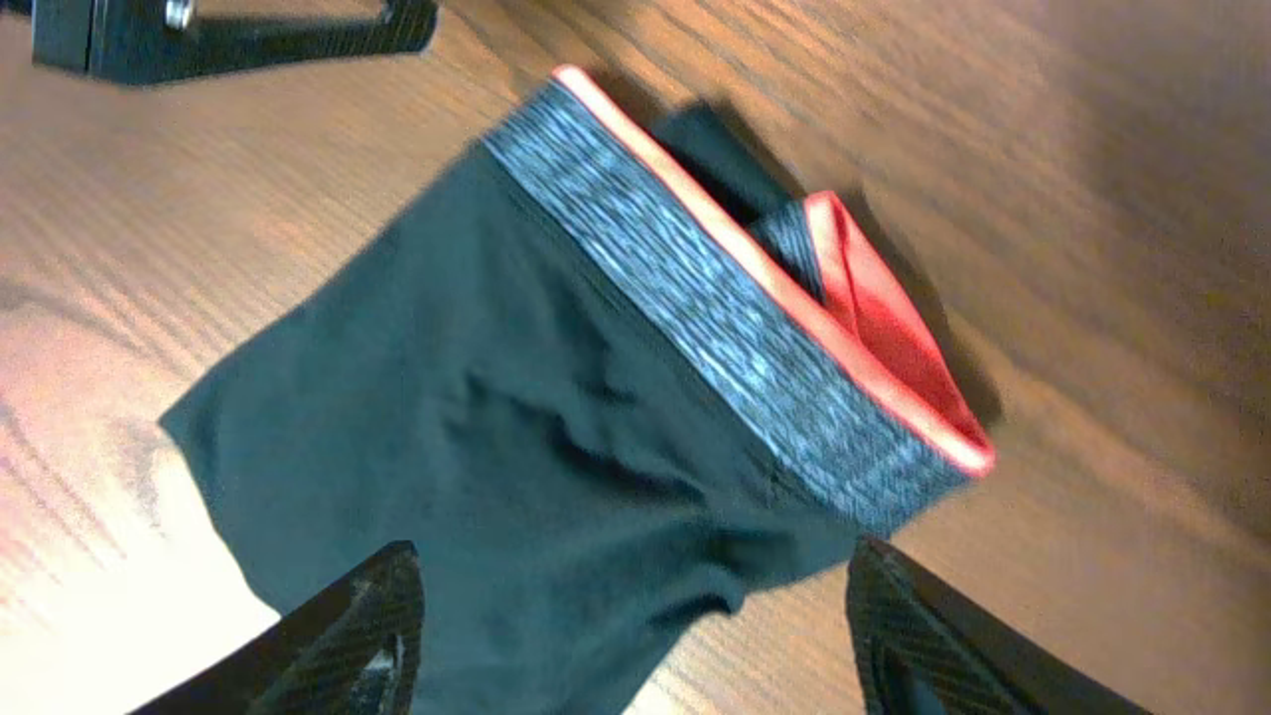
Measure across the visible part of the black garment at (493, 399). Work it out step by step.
Actual size ≈ 20.0 cm
Endpoints: (366, 251), (687, 624)
Apparent size = √((687 − 366)² + (624 − 251)²) = 492 px
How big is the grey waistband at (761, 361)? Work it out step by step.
Actual size ≈ 19.6 cm
Endpoints: (511, 117), (914, 511)
Apparent size = √((914 − 511)² + (511 − 117)²) = 564 px
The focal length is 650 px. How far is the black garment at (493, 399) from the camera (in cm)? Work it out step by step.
Distance = focal length × actual size / apparent size = 650 × 20.0 / 492 = 26.4 cm
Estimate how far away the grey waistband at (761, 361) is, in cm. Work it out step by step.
Distance = focal length × actual size / apparent size = 650 × 19.6 / 564 = 22.6 cm
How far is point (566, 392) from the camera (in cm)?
24.3
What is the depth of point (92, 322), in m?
0.29
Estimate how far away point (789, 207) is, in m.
0.22
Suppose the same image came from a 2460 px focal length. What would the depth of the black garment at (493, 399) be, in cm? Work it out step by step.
Distance = focal length × actual size / apparent size = 2460 × 20.0 / 492 = 100.0 cm
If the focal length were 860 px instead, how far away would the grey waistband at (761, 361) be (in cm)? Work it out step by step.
Distance = focal length × actual size / apparent size = 860 × 19.6 / 564 = 29.9 cm
